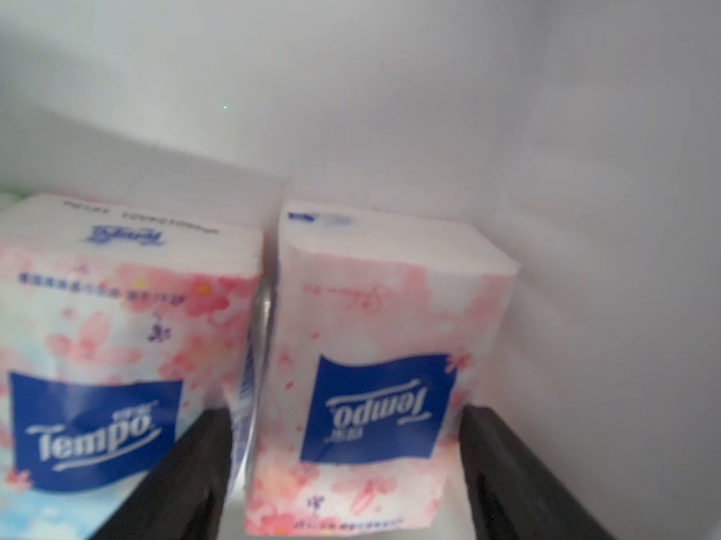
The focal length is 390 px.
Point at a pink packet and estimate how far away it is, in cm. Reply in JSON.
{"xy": [394, 289], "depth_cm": 8.4}
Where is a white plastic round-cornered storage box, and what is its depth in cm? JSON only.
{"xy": [551, 55], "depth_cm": 9.8}
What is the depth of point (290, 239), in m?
0.083
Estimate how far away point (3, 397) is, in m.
0.082
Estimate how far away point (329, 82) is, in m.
0.096
